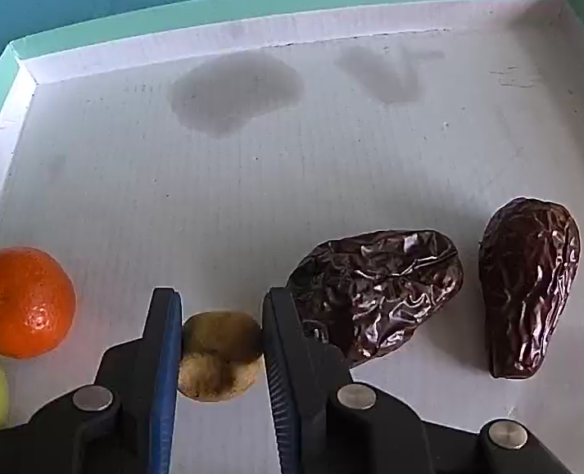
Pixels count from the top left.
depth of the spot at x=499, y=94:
204 mm.
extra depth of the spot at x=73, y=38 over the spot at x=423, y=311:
74 mm.
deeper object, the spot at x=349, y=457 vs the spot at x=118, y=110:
The spot at x=118, y=110.
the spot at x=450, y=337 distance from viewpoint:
158 mm.
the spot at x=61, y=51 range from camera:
219 mm.
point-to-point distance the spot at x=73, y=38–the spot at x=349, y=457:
224 mm.
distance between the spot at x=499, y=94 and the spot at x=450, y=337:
112 mm.
